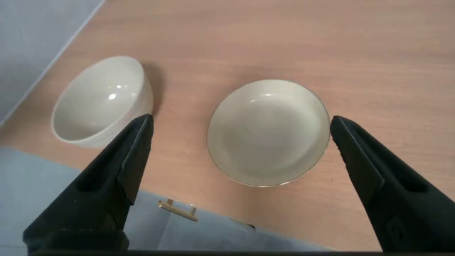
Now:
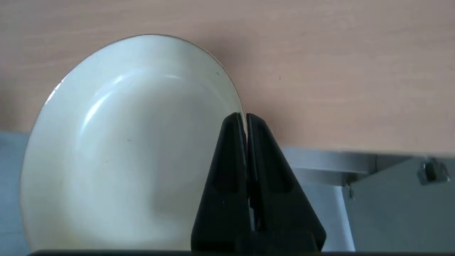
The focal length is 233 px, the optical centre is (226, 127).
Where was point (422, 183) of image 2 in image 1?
out of view
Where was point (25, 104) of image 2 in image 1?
[98, 150]
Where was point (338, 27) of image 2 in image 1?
[395, 137]
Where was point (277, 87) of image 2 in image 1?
[330, 187]
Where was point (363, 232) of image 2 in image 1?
out of view
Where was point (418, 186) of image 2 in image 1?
out of view
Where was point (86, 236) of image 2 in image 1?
out of view
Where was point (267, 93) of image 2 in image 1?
[319, 191]
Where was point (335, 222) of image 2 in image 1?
out of view
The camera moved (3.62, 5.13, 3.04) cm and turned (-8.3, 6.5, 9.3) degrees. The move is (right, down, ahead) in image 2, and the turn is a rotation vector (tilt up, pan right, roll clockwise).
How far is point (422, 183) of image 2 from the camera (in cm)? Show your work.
Same point in image 1: out of view, so can't triangulate
Depth by eye ≈ 30.1 cm
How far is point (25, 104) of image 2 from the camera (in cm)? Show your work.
Same point in image 1: (98, 150)
Lens distortion: small
Without the rotation = (98, 150) rotated by (8.3, -6.5, -9.3) degrees = (66, 141)
Parallax in x = 66 − 25 = 41 px
Pixels from centre = 66 − 226 = -160 px
Depth = (focal length × move right − pixels from centre × move ahead) ÷ parallax = (233 × 3.62 − (-160) × 3.04) ÷ 41 = (843.46 − (-486.4)) ÷ 41 = 1329.86 ÷ 41 = 32.4 cm
